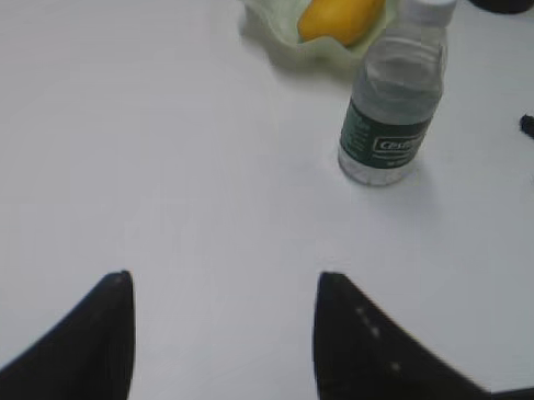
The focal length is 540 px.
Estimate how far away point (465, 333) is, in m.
0.363
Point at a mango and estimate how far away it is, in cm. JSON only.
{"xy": [345, 8], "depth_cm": 50.6}
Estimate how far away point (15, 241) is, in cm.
41.0
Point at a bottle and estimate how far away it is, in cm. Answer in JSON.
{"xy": [397, 90], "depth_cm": 35.9}
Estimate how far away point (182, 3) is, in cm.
59.1
